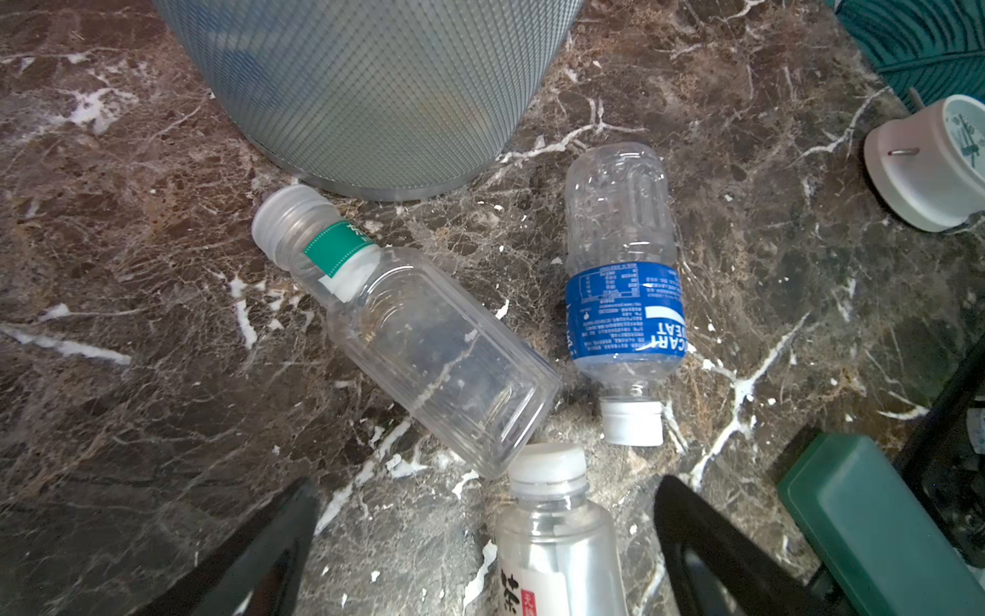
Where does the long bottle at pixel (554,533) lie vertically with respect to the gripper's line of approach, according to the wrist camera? 2.7 inches down
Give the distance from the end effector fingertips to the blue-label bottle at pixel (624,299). 4.9 inches
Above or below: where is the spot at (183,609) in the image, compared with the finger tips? below
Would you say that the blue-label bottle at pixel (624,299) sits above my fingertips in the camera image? yes
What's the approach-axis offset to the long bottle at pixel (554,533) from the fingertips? 1.2 inches
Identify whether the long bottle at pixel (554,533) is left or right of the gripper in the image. right
